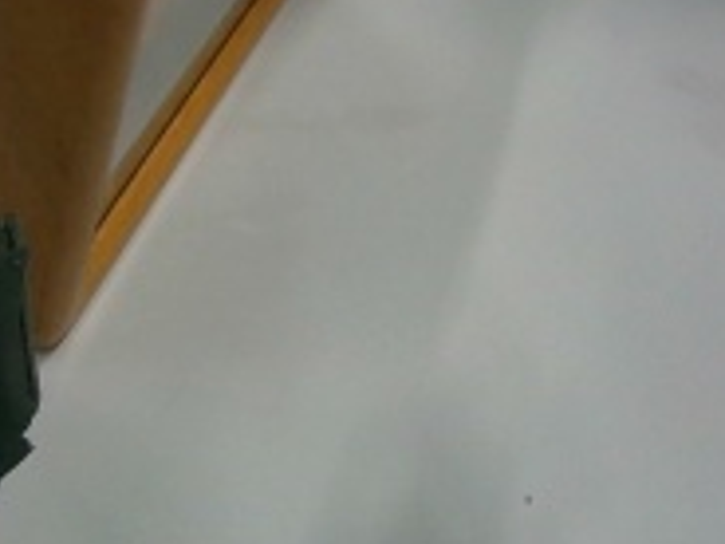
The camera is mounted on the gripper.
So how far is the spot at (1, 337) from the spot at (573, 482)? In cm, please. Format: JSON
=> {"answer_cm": 13}
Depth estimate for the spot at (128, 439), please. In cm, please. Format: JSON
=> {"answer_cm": 17}
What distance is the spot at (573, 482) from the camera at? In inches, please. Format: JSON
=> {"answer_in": 7}
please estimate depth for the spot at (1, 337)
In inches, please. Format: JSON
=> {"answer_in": 3}
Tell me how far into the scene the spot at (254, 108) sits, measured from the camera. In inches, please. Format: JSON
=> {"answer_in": 9}
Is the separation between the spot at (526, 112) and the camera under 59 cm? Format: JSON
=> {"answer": true}
